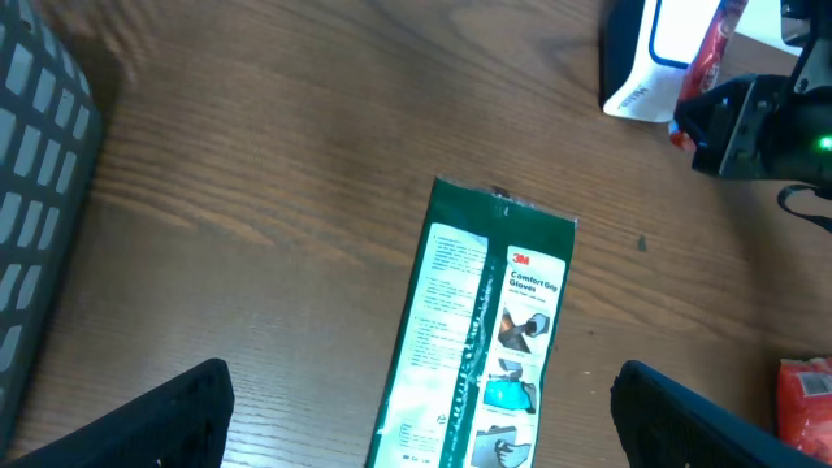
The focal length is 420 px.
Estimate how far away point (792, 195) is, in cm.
47.3
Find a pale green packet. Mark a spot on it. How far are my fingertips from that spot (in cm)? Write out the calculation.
Where the fingertips would meet: pixel (415, 384), depth ≈ 9.5 cm
Pale green packet: pixel (463, 390), depth ≈ 34.3 cm
Ahead = object depth - fingertip depth = 34.3 - 9.5 = 24.8 cm
Right of the fingertips ≈ 3.7 cm
Down from the fingertips ≈ 9.3 cm
Total distance = sqrt(ahead^2 + right^2 + down^2) = sqrt(24.8^2 + 3.7^2 + 9.3^2) = 26.7 cm
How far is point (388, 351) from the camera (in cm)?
34.7
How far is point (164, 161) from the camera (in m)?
0.329
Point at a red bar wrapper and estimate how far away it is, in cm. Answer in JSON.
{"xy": [703, 70], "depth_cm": 34.3}
